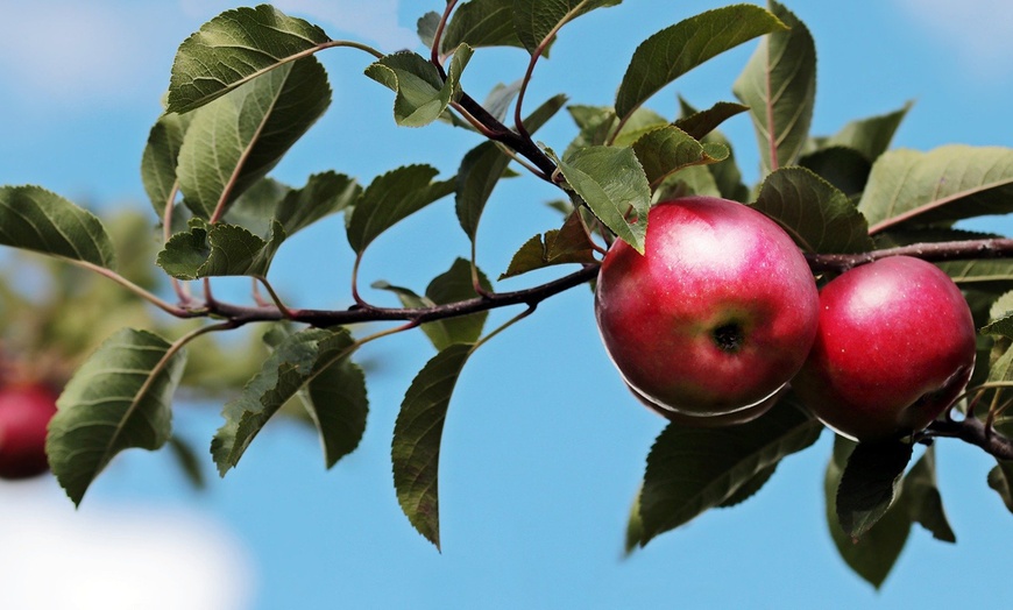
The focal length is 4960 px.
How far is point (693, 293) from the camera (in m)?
1.648
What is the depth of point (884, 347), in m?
1.665
